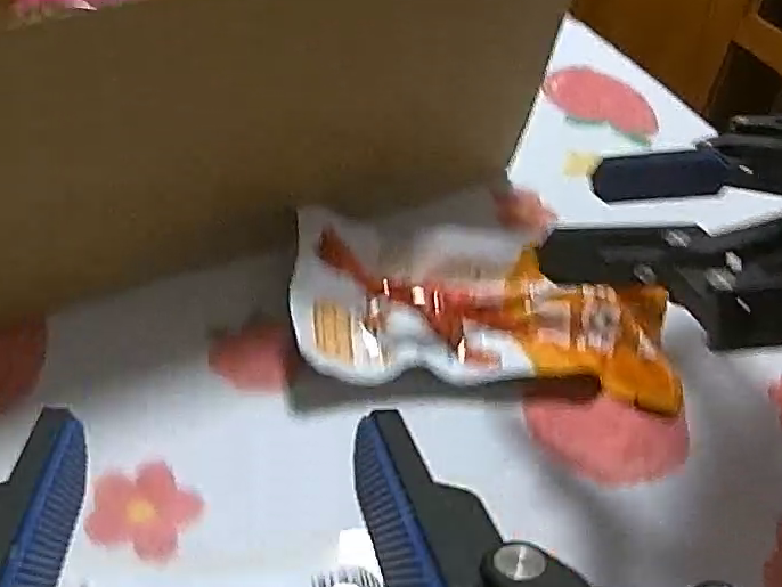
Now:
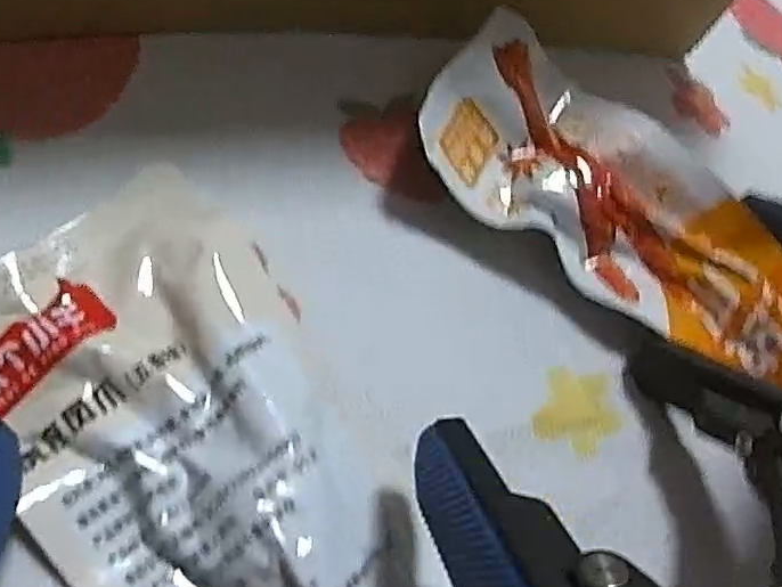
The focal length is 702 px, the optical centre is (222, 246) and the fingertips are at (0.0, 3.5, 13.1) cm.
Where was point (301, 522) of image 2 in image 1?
out of view
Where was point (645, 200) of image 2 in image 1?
[469, 284]
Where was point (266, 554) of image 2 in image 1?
out of view
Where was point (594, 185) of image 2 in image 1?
[430, 300]
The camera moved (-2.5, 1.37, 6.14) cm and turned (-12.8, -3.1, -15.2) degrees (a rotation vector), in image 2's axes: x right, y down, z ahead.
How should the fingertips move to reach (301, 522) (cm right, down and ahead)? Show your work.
Same point in image 1: out of view, so can't triangulate
Depth by eye: about 12.5 cm
Right of the camera: about 1.5 cm
Down from the camera: about 5.2 cm
Offset = (right, down, depth) - fingertips = (1.5, 5.2, 12.5) - (0.0, 3.5, 13.1) = (1.5, 1.7, -0.6) cm
Between the fingers? maybe
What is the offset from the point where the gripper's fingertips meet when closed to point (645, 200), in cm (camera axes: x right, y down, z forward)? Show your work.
Same point in image 1: (469, 284)
Lens distortion: too large to triangulate
Depth by eye: about 17.1 cm
Right of the camera: about 11.9 cm
Down from the camera: about -1.3 cm
Offset = (right, down, depth) - fingertips = (11.9, -1.3, 17.1) - (0.0, 3.5, 13.1) = (11.9, -4.8, 4.0) cm
Between the fingers? no
